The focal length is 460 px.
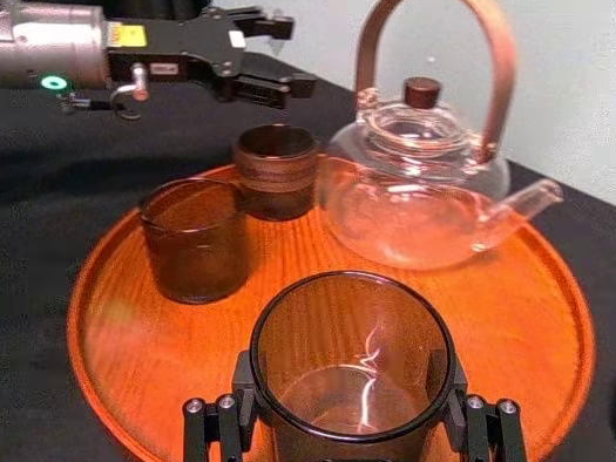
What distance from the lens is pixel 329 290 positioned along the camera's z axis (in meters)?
0.186

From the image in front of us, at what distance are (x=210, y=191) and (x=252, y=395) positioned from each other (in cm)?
19.9

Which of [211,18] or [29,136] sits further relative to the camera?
[29,136]

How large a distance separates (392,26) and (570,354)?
18.66 inches

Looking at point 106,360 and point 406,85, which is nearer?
point 106,360

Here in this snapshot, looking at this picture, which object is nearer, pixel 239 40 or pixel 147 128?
pixel 239 40

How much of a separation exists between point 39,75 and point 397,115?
251mm

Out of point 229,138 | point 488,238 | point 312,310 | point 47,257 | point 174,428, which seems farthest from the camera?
point 229,138

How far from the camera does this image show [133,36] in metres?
0.344

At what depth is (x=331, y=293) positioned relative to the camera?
7.37 inches

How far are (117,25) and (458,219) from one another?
0.939ft

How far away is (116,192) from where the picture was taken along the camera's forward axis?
0.434 meters

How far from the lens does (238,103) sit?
632 millimetres

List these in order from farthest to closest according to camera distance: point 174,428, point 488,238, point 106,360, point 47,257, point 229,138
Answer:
point 229,138
point 47,257
point 488,238
point 106,360
point 174,428

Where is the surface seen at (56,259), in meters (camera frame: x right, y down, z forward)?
(-0.187, 0.021, 0.353)

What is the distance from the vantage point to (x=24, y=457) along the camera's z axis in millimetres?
227

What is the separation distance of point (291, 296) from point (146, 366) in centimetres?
13.1

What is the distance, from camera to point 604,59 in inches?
15.72

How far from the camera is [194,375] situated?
26.2cm

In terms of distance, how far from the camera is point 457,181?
30.2cm

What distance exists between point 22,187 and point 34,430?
0.279m

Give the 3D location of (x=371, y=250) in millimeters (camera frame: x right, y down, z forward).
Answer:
(46, 14, 333)

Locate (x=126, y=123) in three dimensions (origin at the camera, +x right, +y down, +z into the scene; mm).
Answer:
(-221, -131, 572)
